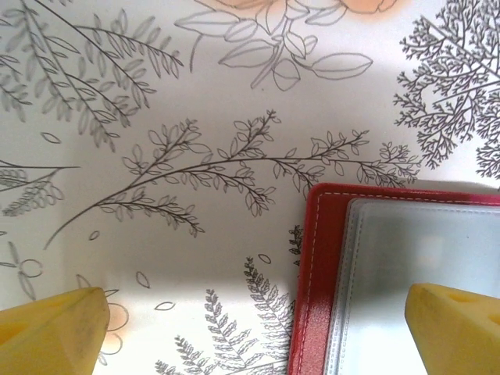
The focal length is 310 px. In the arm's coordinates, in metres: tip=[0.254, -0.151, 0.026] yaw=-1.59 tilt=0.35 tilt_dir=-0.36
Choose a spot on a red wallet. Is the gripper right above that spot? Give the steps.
Red wallet: pixel (329, 199)
Going straight down, the gripper lands at: (253, 279)
Offset right in the picture ≈ 0.026 m
Offset up in the picture ≈ 0.029 m
Picture right, in the arm's axes = (cos(yaw), sin(yaw)) = (cos(-1.59), sin(-1.59)) = (-0.019, -1.000)
Picture up, in the arm's axes = (-sin(yaw), cos(yaw)) = (1.000, -0.019)
Move = offset right * picture right + offset up * picture up = 0.026 * (-0.019, -1.000) + 0.029 * (1.000, -0.019) = (0.029, -0.027) m
Target = tip + move = (0.254, -0.151) + (0.029, -0.027) = (0.283, -0.178) m
Length of the move = sqrt(0.029^2 + (-0.027)^2) = 0.040 m
Lined up (within 0.02 m)? 0.040 >= 0.02, so no
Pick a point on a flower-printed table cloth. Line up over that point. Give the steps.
Flower-printed table cloth: pixel (170, 129)
Going straight down, the gripper lands at: (253, 279)
Offset right in the picture ≈ -0.026 m
Offset up in the picture ≈ 0.053 m
Picture right, in the arm's axes = (cos(yaw), sin(yaw)) = (cos(-1.59), sin(-1.59)) = (-0.019, -1.000)
Picture up, in the arm's axes = (-sin(yaw), cos(yaw)) = (1.000, -0.019)
Move = offset right * picture right + offset up * picture up = -0.026 * (-0.019, -1.000) + 0.053 * (1.000, -0.019) = (0.053, 0.025) m
Target = tip + move = (0.254, -0.151) + (0.053, 0.025) = (0.307, -0.126) m
Length of the move = sqrt(0.053^2 + 0.025^2) = 0.059 m
Lined up already (within 0.02 m)? 0.059 >= 0.02, so no
